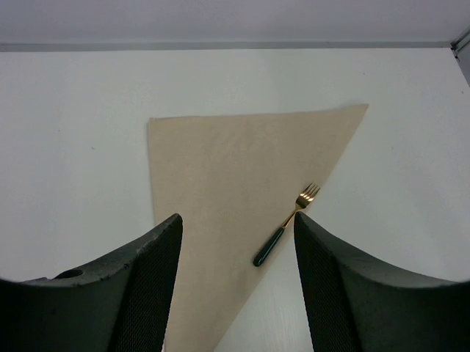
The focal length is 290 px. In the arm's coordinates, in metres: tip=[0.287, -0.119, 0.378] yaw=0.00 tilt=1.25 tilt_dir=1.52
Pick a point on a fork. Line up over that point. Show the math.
Fork: pixel (305, 197)
Going straight down, the gripper lands at: (205, 266)
Offset right in the picture ≈ 0.190 m
Offset up in the picture ≈ 0.129 m
Picture right, in the arm's axes = (cos(yaw), sin(yaw)) = (cos(0.00), sin(0.00)) = (1.000, 0.000)
Picture up, in the arm's axes = (-sin(yaw), cos(yaw)) = (0.000, 1.000)
Move = offset right × picture right + offset up × picture up = 0.190 × (1.000, 0.000) + 0.129 × (0.000, 1.000) = (0.190, 0.129) m
Target = tip + move = (0.287, -0.119) + (0.190, 0.129) = (0.477, 0.010) m
Distance to move = √(0.190² + 0.129²) = 0.230 m
Lined up already (within 0.02 m)? 0.230 ≥ 0.02, so no
